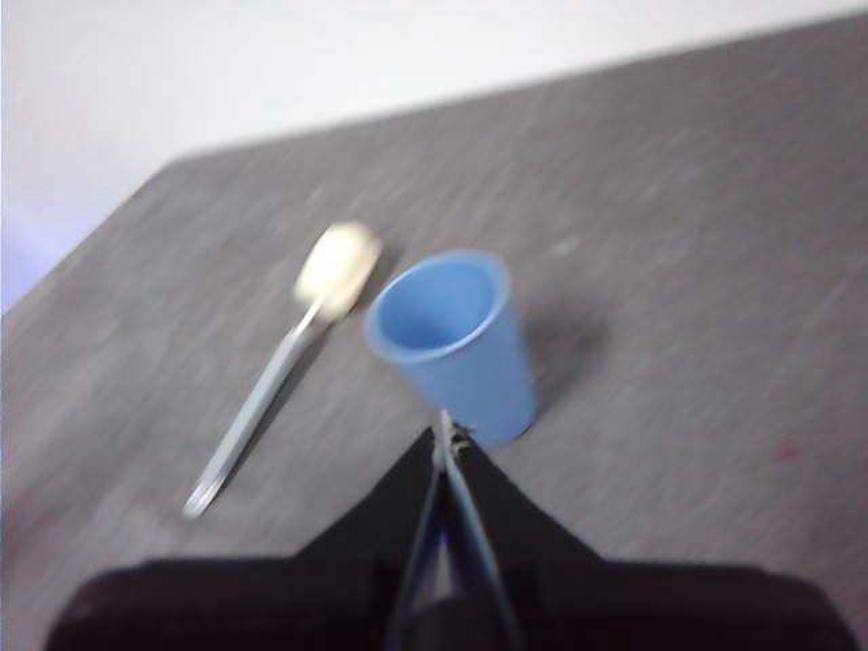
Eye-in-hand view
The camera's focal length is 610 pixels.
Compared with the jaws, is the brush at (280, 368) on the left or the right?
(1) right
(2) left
(2) left
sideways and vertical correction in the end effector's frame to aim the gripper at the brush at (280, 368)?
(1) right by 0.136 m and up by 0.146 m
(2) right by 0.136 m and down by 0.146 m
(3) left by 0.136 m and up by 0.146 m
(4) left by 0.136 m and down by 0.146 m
(4) left by 0.136 m and down by 0.146 m
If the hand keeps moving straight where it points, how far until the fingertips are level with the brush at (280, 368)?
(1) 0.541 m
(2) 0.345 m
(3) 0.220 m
(2) 0.345 m
